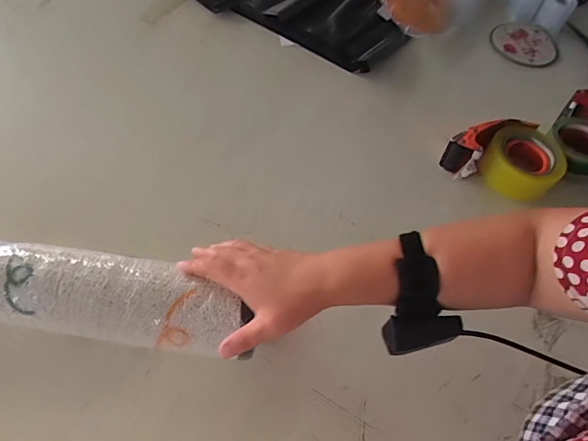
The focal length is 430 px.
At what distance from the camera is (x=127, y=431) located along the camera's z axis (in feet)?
1.48

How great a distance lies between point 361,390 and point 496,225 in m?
0.24

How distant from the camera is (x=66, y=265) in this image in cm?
44.3

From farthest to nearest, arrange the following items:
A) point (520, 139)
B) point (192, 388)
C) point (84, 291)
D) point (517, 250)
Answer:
1. point (520, 139)
2. point (192, 388)
3. point (84, 291)
4. point (517, 250)

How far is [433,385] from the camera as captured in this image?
0.50 metres

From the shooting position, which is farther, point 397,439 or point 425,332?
point 397,439

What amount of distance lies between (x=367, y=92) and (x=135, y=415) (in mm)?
644

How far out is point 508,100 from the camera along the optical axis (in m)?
0.85

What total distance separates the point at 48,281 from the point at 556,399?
463mm

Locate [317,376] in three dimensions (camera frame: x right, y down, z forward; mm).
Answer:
(27, 181, 496)

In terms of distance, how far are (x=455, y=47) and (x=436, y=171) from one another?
30.5cm

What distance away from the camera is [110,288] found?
431 millimetres

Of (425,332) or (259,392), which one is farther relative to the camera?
(259,392)

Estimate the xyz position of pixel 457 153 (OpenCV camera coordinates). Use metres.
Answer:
(0.245, -0.100, 0.638)

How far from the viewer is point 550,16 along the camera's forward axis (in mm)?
864

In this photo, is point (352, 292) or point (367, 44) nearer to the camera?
point (352, 292)

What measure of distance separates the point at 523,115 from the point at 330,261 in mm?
693

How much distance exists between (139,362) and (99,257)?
12.9 cm

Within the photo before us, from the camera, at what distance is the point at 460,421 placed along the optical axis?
1.583 feet

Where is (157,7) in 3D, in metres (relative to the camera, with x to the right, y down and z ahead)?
(-0.272, -0.425, 0.853)

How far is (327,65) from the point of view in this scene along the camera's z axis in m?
0.79

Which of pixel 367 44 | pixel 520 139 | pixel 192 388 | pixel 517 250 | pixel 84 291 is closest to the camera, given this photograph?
pixel 517 250

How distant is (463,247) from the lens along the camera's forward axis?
1.246 ft
